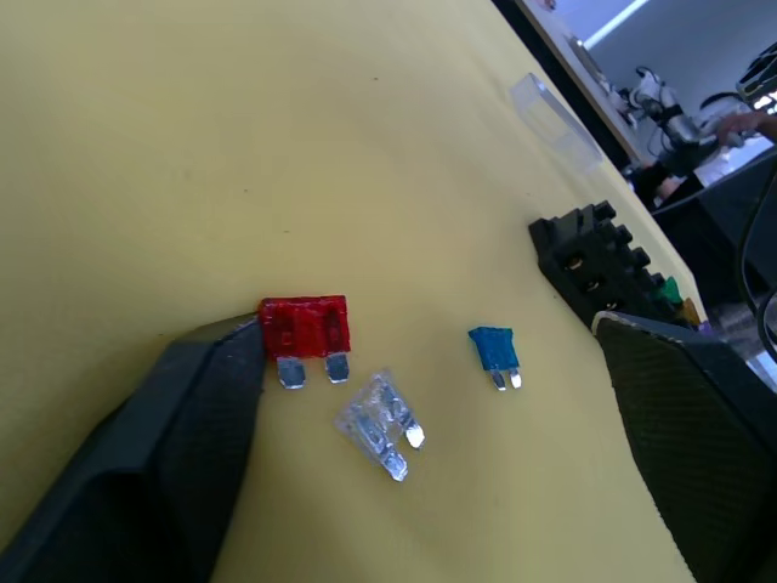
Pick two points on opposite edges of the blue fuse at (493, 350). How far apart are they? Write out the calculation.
True span ≈ 2.1 cm
Opposite edges: (489, 327), (502, 390)
Apparent span = √((502 - 489)² + (390 - 327)²) = 64 px
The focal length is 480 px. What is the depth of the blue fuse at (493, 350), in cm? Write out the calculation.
Distance = focal length · true span / apparent span = 480 · 2.1 / 64 = 15.8 cm
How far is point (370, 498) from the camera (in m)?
0.097
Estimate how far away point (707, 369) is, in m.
0.067
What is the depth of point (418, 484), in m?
0.107
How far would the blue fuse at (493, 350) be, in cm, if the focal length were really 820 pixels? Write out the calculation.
Distance = focal length · true span / apparent span = 820 · 2.1 / 64 = 26.9 cm
